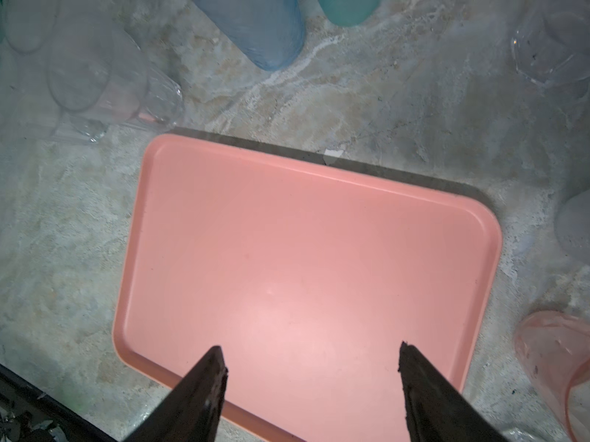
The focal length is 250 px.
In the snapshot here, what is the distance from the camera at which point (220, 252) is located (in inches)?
11.30

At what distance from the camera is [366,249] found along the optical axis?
23.9 centimetres

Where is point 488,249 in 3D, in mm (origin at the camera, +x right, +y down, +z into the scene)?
(166, 23, 206)

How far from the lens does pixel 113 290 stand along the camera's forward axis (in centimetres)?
33.5

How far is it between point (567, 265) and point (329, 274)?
0.647 feet

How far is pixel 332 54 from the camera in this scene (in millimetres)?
251

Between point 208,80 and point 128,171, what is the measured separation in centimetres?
15.1

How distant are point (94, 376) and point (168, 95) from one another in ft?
1.16

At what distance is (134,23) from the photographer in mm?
325

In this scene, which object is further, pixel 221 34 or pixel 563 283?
pixel 221 34

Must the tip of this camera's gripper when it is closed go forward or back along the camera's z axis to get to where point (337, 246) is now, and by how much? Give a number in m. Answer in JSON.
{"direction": "forward", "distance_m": 0.152}

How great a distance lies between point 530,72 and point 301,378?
0.34 meters

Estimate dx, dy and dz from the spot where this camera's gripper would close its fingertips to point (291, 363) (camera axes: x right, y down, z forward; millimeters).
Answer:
(-8, 89, 166)

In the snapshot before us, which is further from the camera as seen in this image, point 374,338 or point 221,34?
point 221,34

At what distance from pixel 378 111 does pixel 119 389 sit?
44.4cm

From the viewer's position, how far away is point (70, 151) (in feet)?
1.17

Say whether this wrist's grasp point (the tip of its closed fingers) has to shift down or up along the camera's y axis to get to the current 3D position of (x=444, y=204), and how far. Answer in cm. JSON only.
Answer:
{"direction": "up", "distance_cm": 6.4}

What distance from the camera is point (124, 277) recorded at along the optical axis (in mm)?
316

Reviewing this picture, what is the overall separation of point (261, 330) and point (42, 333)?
0.34 metres

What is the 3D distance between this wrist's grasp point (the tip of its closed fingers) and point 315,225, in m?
0.17

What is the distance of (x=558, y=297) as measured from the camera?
19.6 centimetres

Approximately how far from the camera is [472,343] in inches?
8.01

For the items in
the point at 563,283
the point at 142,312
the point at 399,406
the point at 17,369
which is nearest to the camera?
the point at 563,283

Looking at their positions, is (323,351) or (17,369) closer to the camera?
(323,351)

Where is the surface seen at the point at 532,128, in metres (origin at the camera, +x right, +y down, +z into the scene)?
(0.202, -0.073, 0.201)

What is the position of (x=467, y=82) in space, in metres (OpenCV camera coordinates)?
(0.155, -0.116, 0.215)

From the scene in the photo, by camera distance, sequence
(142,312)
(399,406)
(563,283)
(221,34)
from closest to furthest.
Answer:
(563,283), (399,406), (221,34), (142,312)
